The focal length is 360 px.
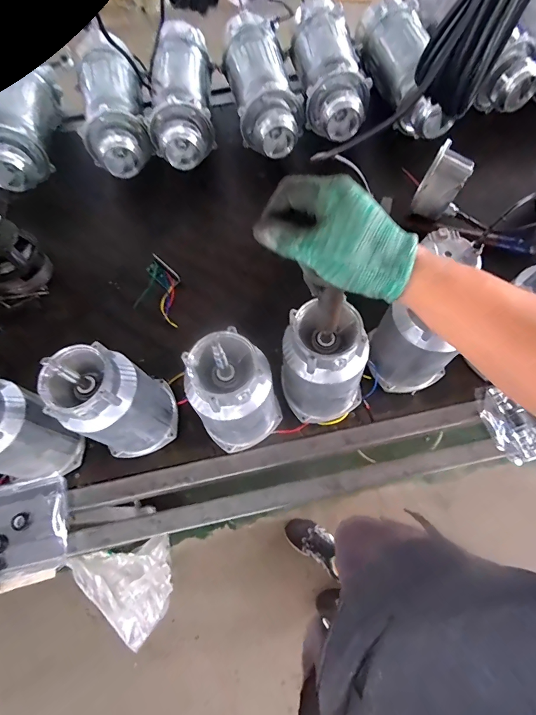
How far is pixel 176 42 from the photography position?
0.841 meters

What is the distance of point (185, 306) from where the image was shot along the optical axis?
29.35 inches

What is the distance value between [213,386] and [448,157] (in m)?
0.633

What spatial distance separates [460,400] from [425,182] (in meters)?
0.418

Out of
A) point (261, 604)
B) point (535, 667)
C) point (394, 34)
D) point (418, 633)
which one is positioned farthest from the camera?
point (261, 604)

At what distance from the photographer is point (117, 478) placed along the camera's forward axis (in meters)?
0.608

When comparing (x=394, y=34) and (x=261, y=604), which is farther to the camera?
(x=261, y=604)

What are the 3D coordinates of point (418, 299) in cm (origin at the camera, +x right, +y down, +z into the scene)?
(13.0, -5.0, 31.1)

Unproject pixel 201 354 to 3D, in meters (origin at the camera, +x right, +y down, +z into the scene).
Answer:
(-0.087, -0.004, 0.472)

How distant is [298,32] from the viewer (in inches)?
35.11

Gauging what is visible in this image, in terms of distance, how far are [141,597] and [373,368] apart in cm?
101.3

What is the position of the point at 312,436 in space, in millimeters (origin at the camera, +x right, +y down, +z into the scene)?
(77, 137, 623)

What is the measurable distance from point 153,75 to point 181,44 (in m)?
0.094

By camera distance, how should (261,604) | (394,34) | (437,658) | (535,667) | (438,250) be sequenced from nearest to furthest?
(535,667)
(437,658)
(438,250)
(394,34)
(261,604)

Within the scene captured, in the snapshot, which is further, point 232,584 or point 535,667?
point 232,584

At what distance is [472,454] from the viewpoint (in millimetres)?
589

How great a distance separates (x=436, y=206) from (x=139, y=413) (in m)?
0.679

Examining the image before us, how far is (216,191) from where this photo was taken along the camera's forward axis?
892 mm

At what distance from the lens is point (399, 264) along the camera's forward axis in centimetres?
28.5

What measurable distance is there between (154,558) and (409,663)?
1.089m

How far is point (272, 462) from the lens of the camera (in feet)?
2.016

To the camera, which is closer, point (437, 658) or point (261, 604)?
point (437, 658)

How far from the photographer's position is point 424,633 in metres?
0.293
